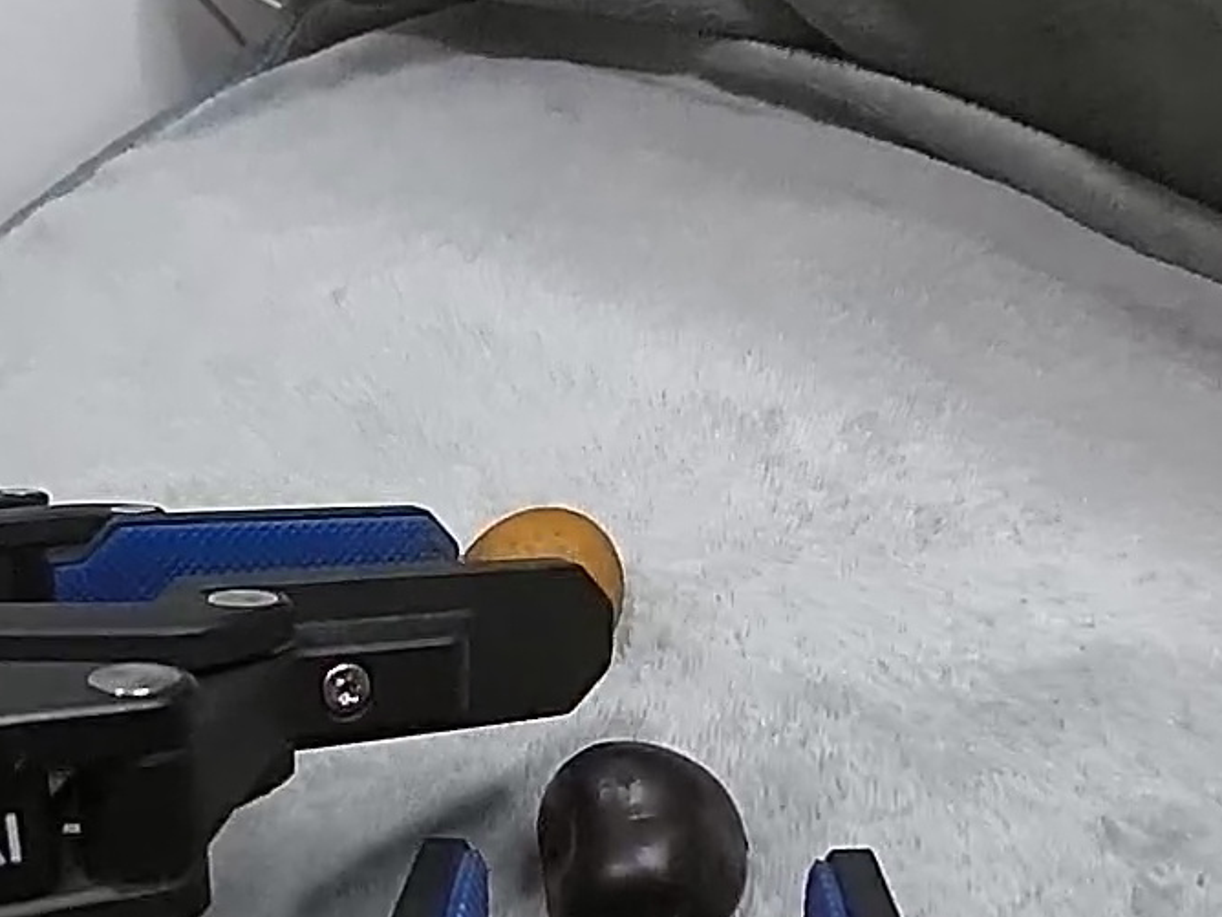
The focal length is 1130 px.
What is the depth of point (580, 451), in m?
0.196
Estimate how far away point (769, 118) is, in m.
0.260
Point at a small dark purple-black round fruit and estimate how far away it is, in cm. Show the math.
Pixel: (641, 837)
Endpoints: (543, 870), (746, 844)
Apparent size = sqrt((746 - 543)**2 + (870 - 844)**2) = 205 px
Actual size ~ 2.4 cm
Depth = focal length * actual size / apparent size = 1130 * 2.4 / 205 = 13.2 cm
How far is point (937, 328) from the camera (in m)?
0.201
